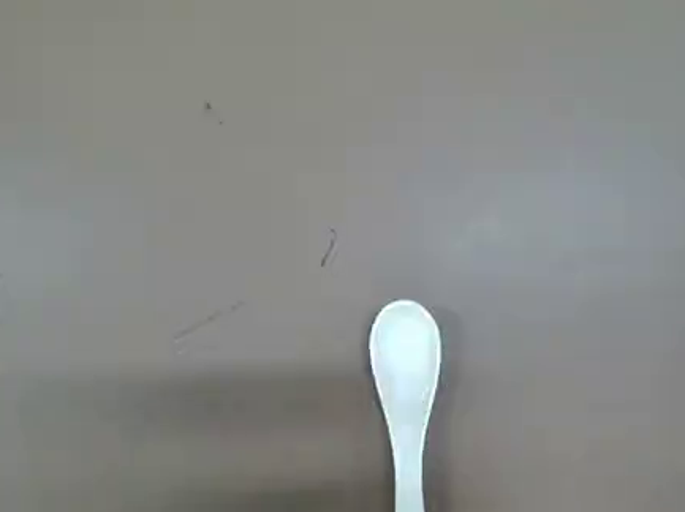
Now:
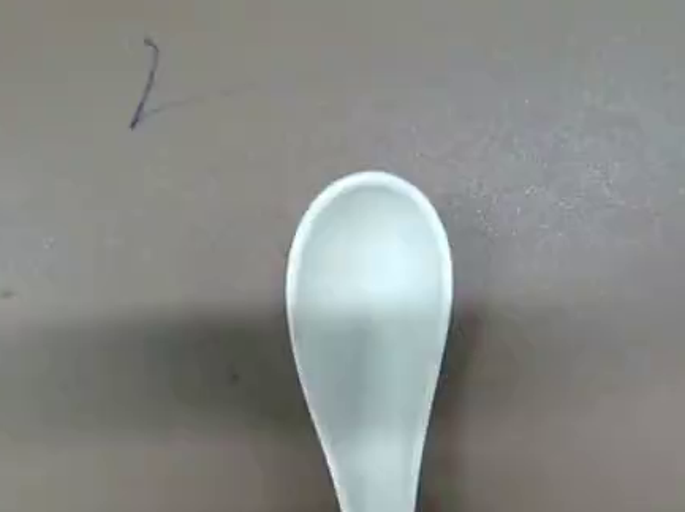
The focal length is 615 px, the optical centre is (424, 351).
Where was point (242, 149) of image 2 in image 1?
[368, 280]
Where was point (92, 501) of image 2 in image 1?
[281, 433]
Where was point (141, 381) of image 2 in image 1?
[311, 379]
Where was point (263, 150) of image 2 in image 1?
[377, 281]
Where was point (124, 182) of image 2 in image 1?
[313, 290]
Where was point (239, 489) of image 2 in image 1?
[351, 431]
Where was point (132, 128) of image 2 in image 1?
[320, 267]
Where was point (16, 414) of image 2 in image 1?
[251, 390]
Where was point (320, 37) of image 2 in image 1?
[406, 236]
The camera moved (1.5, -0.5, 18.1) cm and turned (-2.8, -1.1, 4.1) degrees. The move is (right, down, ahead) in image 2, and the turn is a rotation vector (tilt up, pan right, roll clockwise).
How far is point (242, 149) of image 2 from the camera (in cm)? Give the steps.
Same point in image 1: (368, 280)
Lens distortion: small
Corrected for the turn = (368, 280) rotated by (2.8, 1.1, -4.1) degrees = (374, 253)
Parallax in x = 374 − 242 = 132 px
Pixels from centre = 374 − 424 = -50 px
Depth = (focal length × move right − pixels from centre × move ahead) / parallax = (615 × 1.5 − (-50) × 18.1) / 132 = (922.5 − (-905)) / 132 = 1827.5 / 132 = 13.8 cm
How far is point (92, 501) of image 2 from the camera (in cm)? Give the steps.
Same point in image 1: (281, 433)
Lens distortion: small
Corrected for the turn = (281, 433) rotated by (2.8, 1.1, -4.1) degrees = (299, 412)
Parallax in x = 299 − 92 = 207 px
Pixels from centre = 299 − 424 = -125 px
Depth = (focal length × move right − pixels from centre × move ahead) / parallax = (615 × 1.5 − (-125) × 18.1) / 207 = (922.5 − (-2262.5)) / 207 = 3185 / 207 = 15.4 cm
